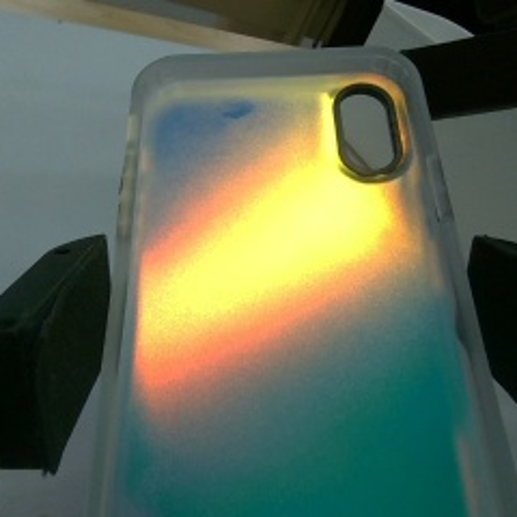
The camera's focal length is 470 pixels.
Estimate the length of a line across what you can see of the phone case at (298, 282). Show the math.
Actual span ≈ 6.2 cm
Edges: (115, 282), (464, 282)
Apparent span = 464 − 115 = 349 px
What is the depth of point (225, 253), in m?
0.087
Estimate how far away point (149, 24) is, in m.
0.436
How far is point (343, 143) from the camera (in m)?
0.091
